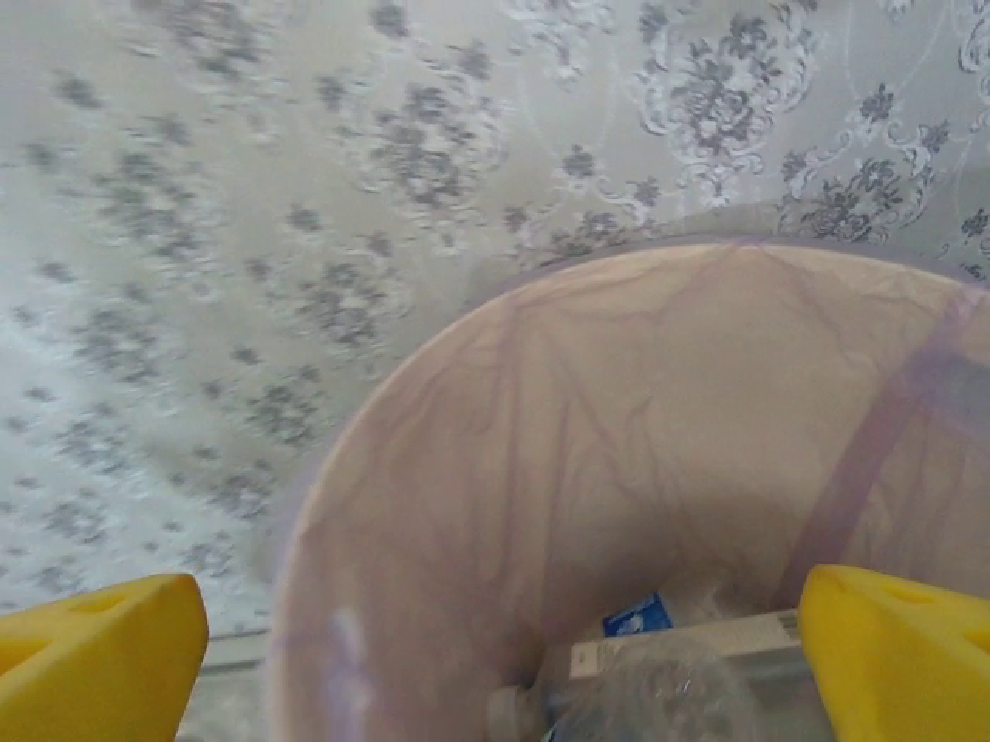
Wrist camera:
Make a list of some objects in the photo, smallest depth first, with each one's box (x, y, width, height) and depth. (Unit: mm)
- clear plastic bottle: [486, 611, 348, 131], 299 mm
- trash bin: [266, 240, 724, 502], 316 mm

